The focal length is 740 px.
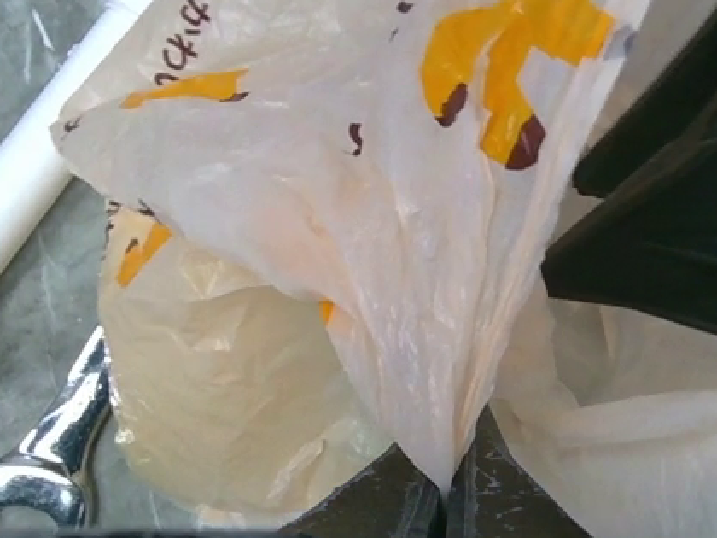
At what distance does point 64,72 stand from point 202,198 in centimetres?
17.7

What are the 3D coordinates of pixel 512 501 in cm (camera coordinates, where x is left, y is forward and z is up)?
(-1.9, 8.6, -2.8)

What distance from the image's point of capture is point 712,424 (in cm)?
16.5

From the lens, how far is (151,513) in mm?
313

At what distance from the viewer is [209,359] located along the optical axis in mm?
186

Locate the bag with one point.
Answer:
[333, 181]

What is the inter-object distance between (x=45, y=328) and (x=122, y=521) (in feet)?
0.27

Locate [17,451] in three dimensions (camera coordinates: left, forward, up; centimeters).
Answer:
(13.0, 30.8, -7.2)

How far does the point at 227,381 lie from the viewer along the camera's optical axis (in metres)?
0.19

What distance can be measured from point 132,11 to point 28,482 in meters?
0.18

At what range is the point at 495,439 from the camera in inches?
4.36

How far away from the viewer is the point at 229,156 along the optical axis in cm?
16.3

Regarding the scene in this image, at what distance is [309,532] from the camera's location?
80 mm

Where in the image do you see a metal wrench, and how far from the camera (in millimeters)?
(43,463), 305 millimeters

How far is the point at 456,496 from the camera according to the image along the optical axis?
0.294 feet

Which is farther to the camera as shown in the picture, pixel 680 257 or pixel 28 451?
pixel 28 451

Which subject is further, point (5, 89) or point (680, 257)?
point (5, 89)

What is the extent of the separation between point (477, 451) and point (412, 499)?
1.9 cm
